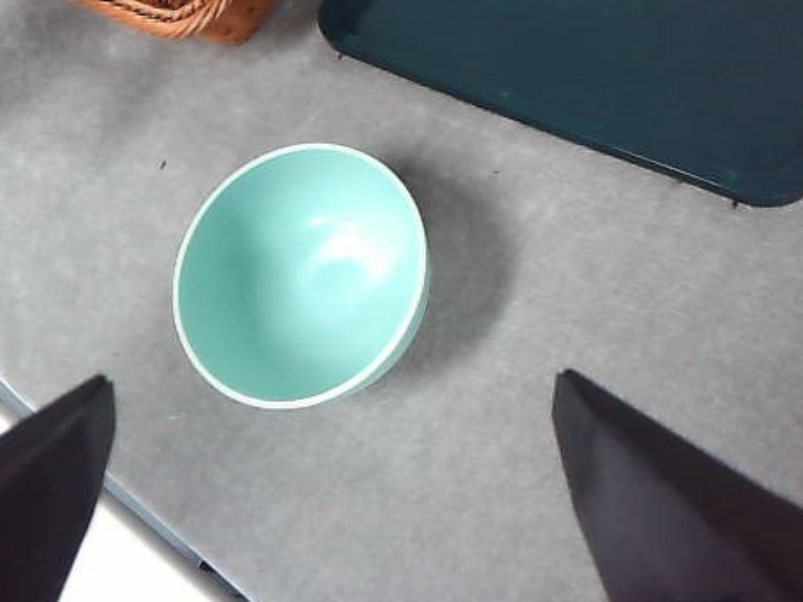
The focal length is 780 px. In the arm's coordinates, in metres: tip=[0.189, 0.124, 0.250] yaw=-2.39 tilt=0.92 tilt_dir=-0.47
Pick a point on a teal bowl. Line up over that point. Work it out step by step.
Teal bowl: at (300, 274)
Going straight down, the gripper lands at: (569, 527)
Offset right in the picture ≈ -0.115 m
Offset up in the picture ≈ 0.121 m
Picture right, in the arm's axes = (cos(yaw), sin(yaw)) = (cos(-2.39), sin(-2.39)) = (-0.731, -0.683)
Picture up, in the arm's axes = (-sin(yaw), cos(yaw)) = (0.683, -0.731)
Move = offset right · picture right + offset up · picture up = -0.115 · (-0.731, -0.683) + 0.121 · (0.683, -0.731) = (0.167, -0.010) m
Target = tip + move = (0.189, 0.124) + (0.167, -0.010) = (0.356, 0.114) m
Length of the move = √(0.167² + (-0.010)²) = 0.167 m
Already lined up (within 0.02 m)? 0.167 ≥ 0.02, so no
